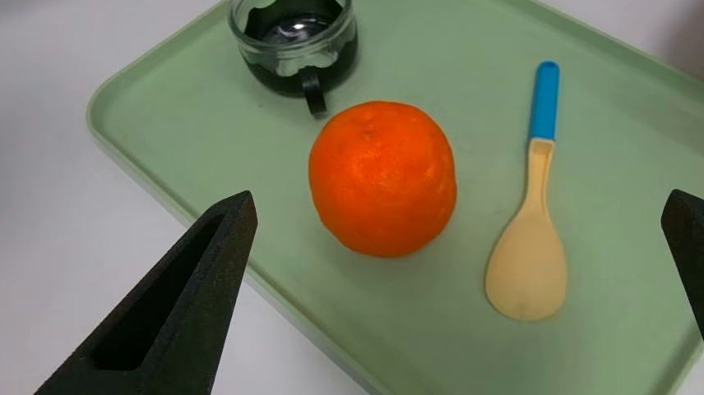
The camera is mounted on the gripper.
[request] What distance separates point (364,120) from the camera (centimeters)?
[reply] 25.1
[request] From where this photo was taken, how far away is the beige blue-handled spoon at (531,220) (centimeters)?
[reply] 27.4
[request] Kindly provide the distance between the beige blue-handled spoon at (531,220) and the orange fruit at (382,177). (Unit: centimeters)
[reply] 9.2
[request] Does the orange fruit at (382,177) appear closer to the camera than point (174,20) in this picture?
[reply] Yes.
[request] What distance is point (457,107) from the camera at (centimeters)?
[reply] 34.0
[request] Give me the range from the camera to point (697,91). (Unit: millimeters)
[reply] 312
